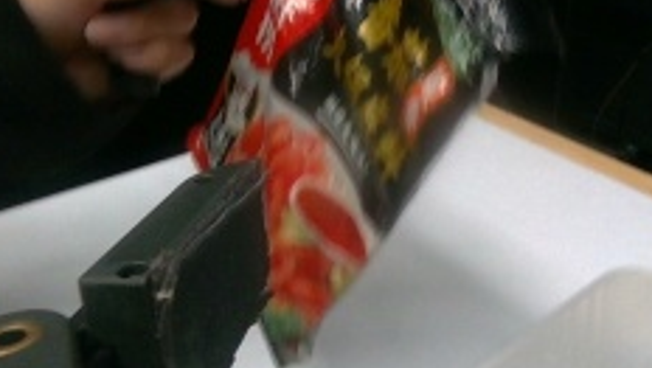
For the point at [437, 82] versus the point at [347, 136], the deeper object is the point at [347, 136].
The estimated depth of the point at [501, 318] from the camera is 405 mm.
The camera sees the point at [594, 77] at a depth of 1723 mm.
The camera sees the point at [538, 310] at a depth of 408 mm.
